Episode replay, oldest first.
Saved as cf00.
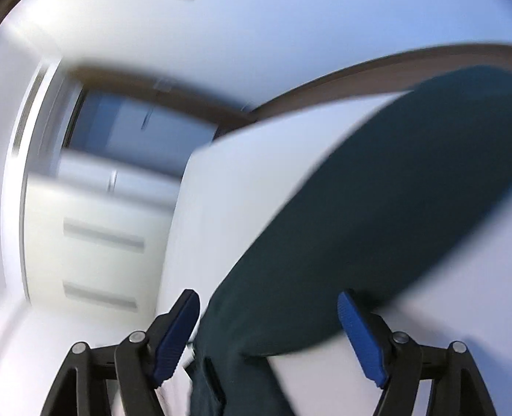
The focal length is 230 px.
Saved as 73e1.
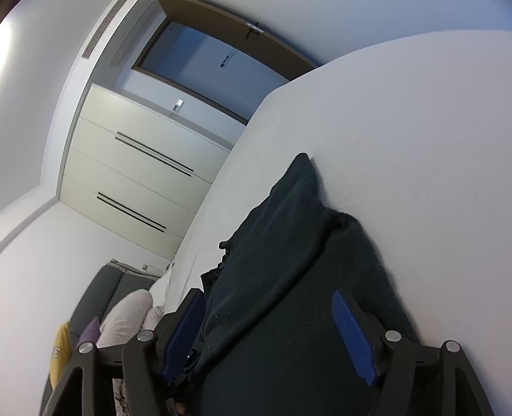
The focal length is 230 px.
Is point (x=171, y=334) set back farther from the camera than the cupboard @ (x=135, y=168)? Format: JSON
{"answer": false}
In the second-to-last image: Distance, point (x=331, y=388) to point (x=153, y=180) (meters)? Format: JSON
{"answer_m": 2.68}
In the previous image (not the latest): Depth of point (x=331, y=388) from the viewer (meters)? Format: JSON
{"answer_m": 0.14}
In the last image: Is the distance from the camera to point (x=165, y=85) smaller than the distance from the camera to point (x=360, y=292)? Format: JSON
{"answer": false}
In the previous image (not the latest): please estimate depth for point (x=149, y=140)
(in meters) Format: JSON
{"answer_m": 2.63}
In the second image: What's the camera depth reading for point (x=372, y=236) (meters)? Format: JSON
{"answer_m": 0.14}
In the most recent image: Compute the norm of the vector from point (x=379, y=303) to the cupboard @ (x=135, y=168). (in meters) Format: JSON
{"answer_m": 2.57}
